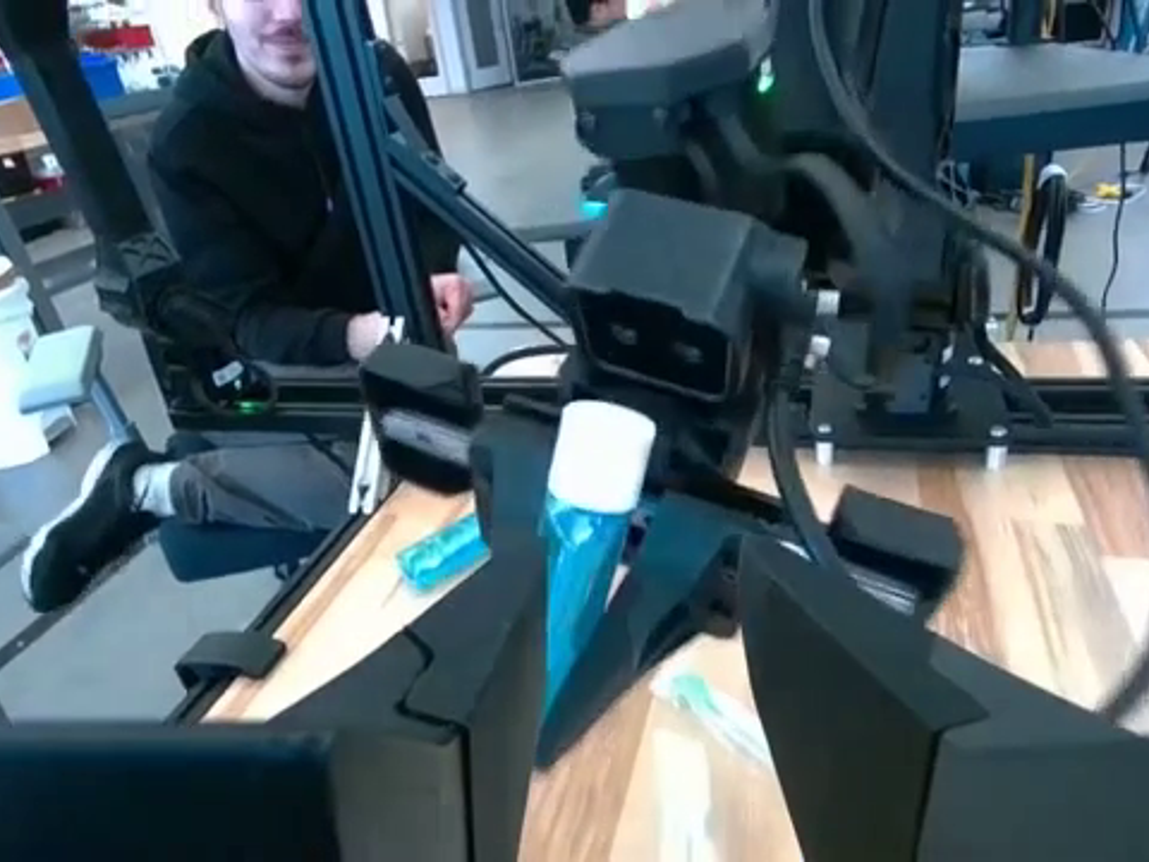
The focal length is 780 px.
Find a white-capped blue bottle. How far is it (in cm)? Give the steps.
Location: (604, 441)
Edge pixels: (547, 705), (612, 405)
Apparent span = sqrt((612 - 547)^2 + (705 - 405)^2) = 307 px
Actual span ≈ 7.6 cm
Depth = focal length * actual span / apparent span = 780 * 7.6 / 307 = 19.3 cm
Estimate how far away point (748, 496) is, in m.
0.221
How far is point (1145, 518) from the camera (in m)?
0.438
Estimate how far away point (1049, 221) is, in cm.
125.4
